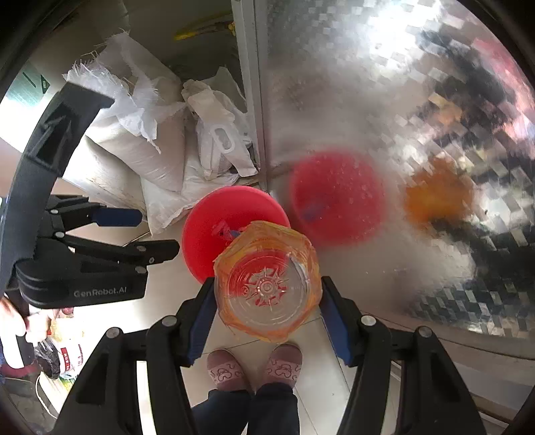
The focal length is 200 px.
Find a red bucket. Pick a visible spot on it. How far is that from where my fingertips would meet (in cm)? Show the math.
Where the fingertips would meet: at (270, 284), depth ≈ 12.9 cm
Red bucket: at (218, 218), depth ≈ 48.0 cm
Ahead = object depth − fingertip depth = 48.0 − 12.9 = 35.1 cm
Right of the fingertips ≈ -12.2 cm
Down from the fingertips ≈ -5.9 cm
Total distance = √(ahead² + right² + down²) = √(35.1² + (-12.2)² + (-5.9)²) = 37.6 cm
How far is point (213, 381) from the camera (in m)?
0.535
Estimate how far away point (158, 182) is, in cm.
46.8
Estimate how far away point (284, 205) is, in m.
0.425
